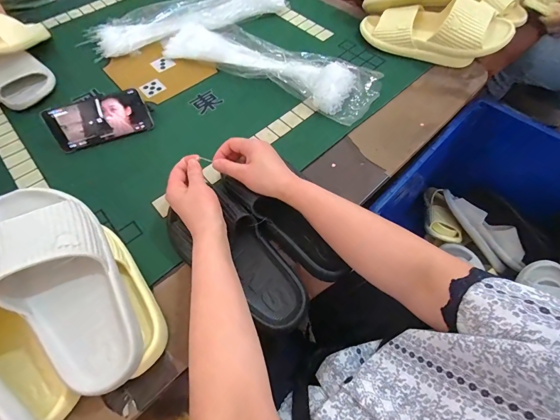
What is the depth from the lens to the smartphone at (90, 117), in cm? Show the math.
Edges: (51, 132), (147, 106)
True span across the view ≈ 18.3 cm
Apparent span = sqrt((147 - 51)^2 + (132 - 106)^2) = 99 px
Focal length ≈ 300 px
Distance from the camera = focal length * true span / apparent span = 300 * 18.3 / 99 = 55.5 cm
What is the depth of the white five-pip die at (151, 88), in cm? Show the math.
Edges: (142, 94), (161, 82)
True span across the view ≈ 4.8 cm
Apparent span = sqrt((161 - 142)^2 + (94 - 82)^2) = 22 px
Distance from the camera = focal length * true span / apparent span = 300 * 4.8 / 22 = 65.5 cm
